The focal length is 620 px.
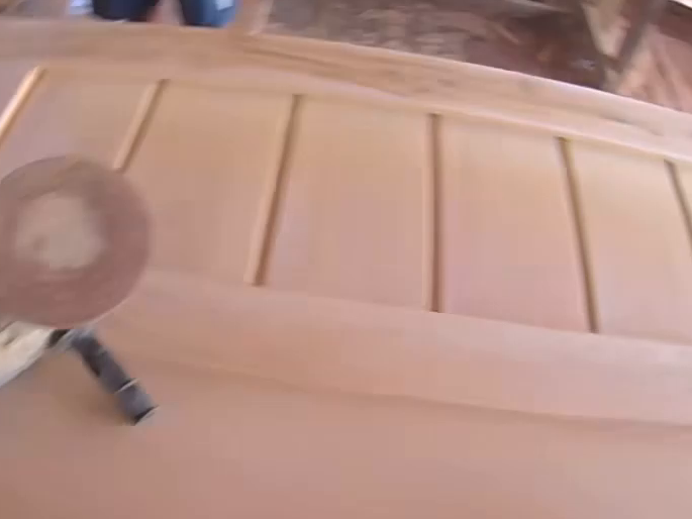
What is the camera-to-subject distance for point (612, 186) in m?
0.903

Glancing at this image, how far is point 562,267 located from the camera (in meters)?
0.804

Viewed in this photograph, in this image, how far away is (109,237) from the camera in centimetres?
54.7

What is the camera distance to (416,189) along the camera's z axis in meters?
0.846

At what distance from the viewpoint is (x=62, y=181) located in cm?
55.9

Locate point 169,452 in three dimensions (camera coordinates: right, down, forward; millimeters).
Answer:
(-168, 193, 573)

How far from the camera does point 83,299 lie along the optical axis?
0.528 metres

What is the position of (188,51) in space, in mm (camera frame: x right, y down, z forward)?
(-252, -343, 957)

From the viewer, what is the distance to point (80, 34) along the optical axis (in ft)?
3.049

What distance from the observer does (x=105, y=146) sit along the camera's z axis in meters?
0.826

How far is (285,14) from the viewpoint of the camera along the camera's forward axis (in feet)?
8.660
